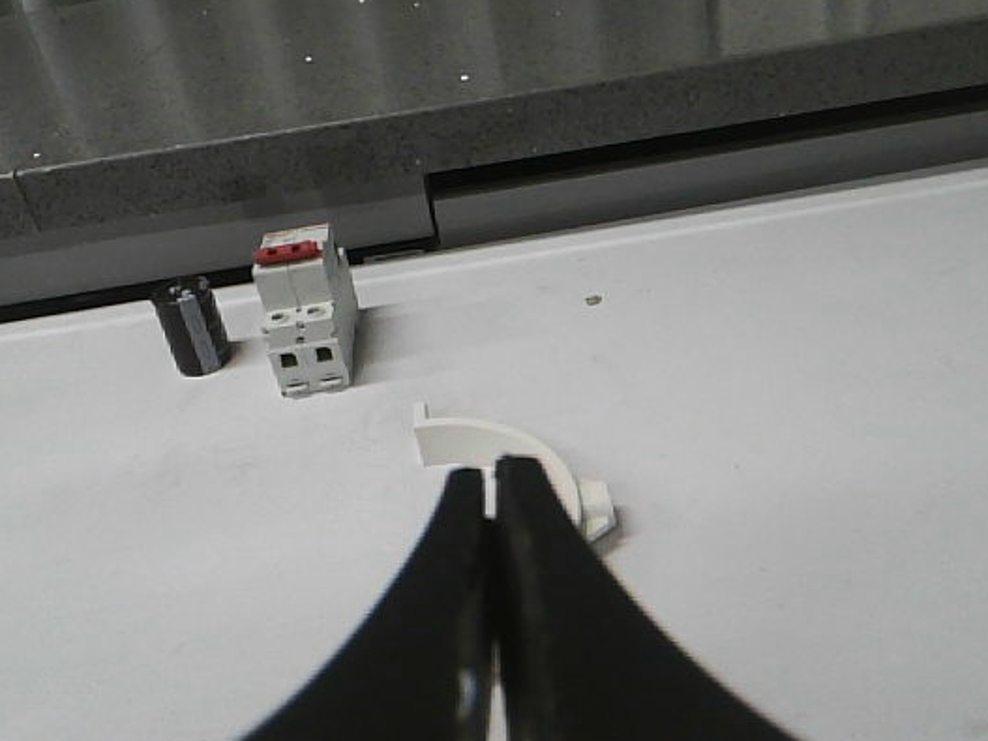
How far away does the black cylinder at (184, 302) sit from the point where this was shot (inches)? About 19 in from the camera.
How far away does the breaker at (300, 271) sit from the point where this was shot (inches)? About 18 in from the camera.
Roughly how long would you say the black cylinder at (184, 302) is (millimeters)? It comes to about 52 mm.
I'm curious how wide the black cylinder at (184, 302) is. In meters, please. Close to 0.03 m.
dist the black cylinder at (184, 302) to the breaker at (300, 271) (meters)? Best guess: 0.07 m.
